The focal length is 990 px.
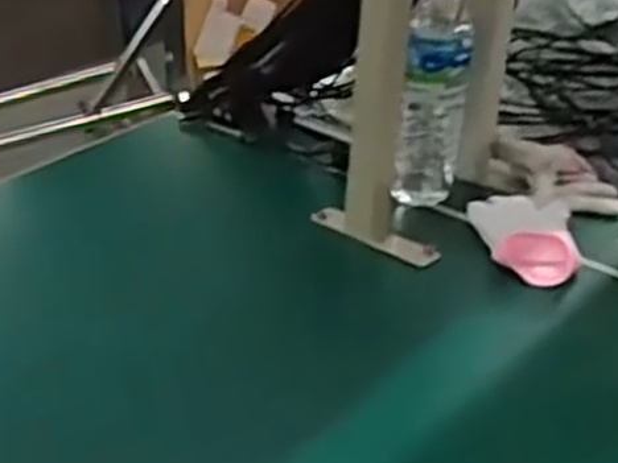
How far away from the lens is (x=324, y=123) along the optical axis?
1.122 m

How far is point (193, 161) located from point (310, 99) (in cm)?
16.7

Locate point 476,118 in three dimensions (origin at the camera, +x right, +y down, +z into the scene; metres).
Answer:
(0.159, -0.108, 0.974)

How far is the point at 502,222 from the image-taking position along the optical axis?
35.22 inches

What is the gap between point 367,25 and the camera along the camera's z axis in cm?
81.0

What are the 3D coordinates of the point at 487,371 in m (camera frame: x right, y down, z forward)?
(0.140, 0.110, 0.782)

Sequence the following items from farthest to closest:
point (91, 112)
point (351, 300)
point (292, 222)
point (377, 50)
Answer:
point (91, 112)
point (292, 222)
point (351, 300)
point (377, 50)

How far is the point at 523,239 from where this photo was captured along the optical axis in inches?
32.79

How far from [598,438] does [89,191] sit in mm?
615

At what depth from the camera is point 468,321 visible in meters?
0.823

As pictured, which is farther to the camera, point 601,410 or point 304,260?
point 304,260

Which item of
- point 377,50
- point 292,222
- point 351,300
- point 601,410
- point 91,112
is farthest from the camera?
point 91,112

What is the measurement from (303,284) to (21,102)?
1.944 meters

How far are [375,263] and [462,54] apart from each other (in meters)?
0.196

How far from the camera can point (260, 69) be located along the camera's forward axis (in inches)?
42.76

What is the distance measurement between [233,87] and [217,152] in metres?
0.080

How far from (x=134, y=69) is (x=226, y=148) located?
146.4 centimetres

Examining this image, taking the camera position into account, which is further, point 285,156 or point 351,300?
point 285,156

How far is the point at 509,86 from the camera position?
1.264 m

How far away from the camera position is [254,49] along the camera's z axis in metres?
1.089

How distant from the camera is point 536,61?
1288mm

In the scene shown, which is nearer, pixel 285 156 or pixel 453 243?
pixel 453 243

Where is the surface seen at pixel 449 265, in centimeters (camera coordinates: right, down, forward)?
(12.0, 3.0, 86.2)
